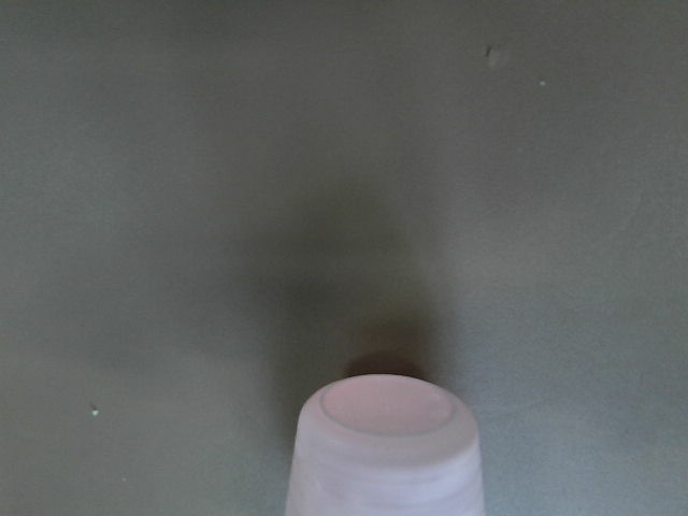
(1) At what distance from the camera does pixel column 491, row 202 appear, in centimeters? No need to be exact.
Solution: 17 cm
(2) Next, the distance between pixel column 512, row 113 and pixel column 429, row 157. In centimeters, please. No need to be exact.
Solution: 3 cm
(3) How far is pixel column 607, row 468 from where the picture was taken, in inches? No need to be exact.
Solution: 7 in
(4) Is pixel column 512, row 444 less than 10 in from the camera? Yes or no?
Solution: Yes
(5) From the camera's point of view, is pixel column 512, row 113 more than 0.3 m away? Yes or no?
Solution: No
